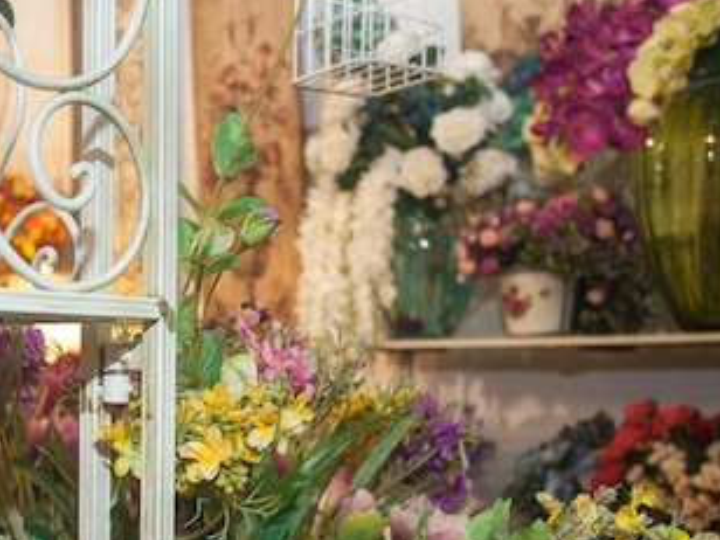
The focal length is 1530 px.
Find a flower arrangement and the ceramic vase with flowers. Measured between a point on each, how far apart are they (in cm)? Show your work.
Flower arrangement: pixel (403, 174), depth ≈ 215.4 cm
Ceramic vase with flowers: pixel (562, 262), depth ≈ 201.8 cm
Difference in the image plane ≈ 23.5 cm
Depth difference = 215.4 − 201.8 = 13.6 cm
Distance = √(difference in the image plane² + depth difference²) = √(23.5² + 13.6²) = 27.2 cm
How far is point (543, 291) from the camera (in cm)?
204.9
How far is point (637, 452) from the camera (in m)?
1.85
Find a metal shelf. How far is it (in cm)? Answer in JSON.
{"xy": [632, 340], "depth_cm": 194.8}
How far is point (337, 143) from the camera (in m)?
2.23
